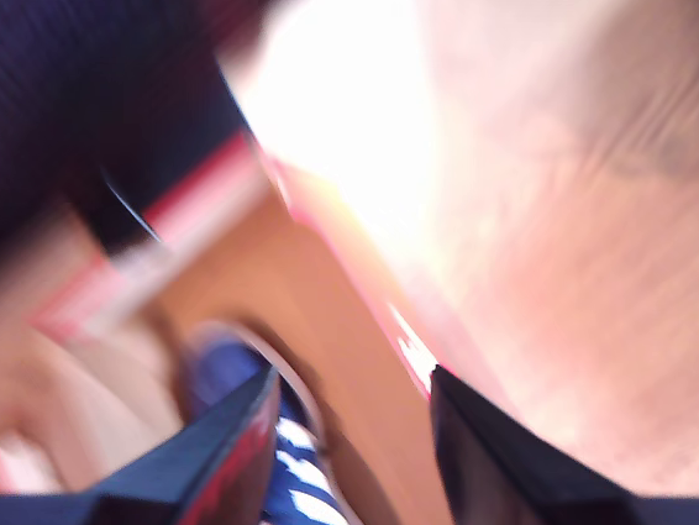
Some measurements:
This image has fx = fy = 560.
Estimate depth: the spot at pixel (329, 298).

Approximately 43.5 cm

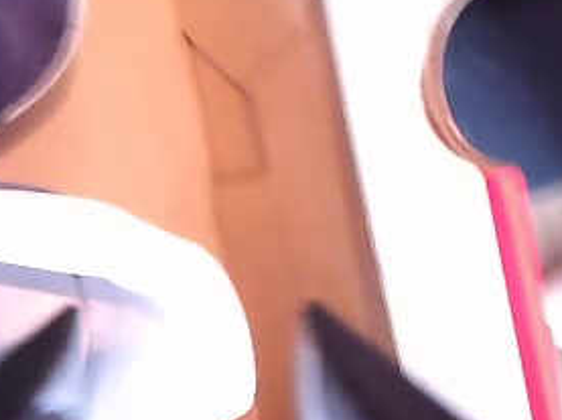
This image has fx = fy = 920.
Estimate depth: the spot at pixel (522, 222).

Approximately 20.0 cm

